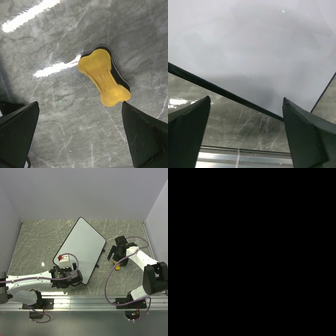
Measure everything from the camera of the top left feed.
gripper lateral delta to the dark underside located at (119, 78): Right 4.6cm.
